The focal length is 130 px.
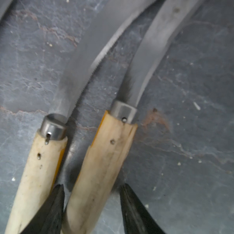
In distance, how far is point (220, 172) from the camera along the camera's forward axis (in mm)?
100

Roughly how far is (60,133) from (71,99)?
0.021 meters

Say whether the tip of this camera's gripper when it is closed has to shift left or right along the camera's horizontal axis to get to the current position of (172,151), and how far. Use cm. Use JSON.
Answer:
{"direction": "right", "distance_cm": 5.3}

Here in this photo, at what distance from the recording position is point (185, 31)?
0.275 ft

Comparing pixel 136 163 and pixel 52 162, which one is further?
pixel 136 163

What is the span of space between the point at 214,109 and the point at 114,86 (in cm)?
6.2

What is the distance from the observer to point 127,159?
0.096 metres

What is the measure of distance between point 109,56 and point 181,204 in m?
0.107

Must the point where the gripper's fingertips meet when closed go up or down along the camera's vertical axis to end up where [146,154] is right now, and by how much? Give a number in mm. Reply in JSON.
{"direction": "up", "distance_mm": 27}

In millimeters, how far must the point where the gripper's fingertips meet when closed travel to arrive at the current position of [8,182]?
73

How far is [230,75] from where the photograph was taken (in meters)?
0.090

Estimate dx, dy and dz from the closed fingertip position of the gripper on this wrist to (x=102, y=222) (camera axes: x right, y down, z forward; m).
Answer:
(0.006, 0.027, 0.010)

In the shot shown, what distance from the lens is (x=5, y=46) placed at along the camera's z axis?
0.252 ft

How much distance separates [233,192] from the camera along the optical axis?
0.103 m

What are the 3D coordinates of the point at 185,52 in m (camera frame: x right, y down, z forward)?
(0.039, -0.035, 0.086)

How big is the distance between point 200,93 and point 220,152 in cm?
3.8

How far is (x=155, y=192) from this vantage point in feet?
0.332

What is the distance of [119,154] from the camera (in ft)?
0.249

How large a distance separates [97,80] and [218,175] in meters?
0.099

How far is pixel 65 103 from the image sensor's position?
75 millimetres

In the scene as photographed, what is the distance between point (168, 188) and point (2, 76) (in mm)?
140

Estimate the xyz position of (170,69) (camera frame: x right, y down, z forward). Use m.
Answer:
(0.031, -0.027, 0.087)

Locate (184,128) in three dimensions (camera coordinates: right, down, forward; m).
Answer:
(0.042, 0.007, 0.094)
